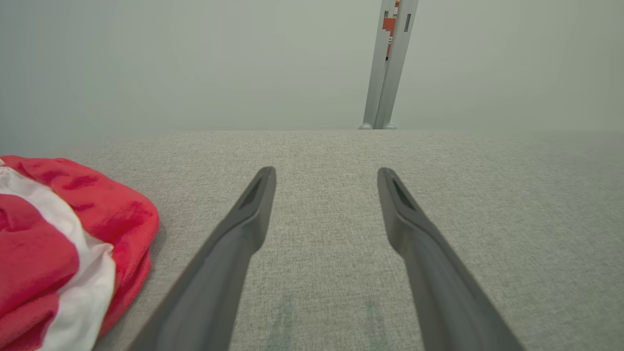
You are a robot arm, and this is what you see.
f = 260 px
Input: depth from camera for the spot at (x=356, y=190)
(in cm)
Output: That's 22.9 centimeters.
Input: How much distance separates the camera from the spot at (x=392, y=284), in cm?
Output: I'd estimate 16.0 centimeters.
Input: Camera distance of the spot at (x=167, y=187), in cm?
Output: About 22.9 centimeters.
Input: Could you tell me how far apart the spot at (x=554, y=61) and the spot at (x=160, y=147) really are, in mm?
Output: Roughly 898 millimeters in a straight line.
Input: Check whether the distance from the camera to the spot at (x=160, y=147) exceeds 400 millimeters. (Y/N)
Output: N
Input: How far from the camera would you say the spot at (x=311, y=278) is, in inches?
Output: Depth: 6.4 inches.
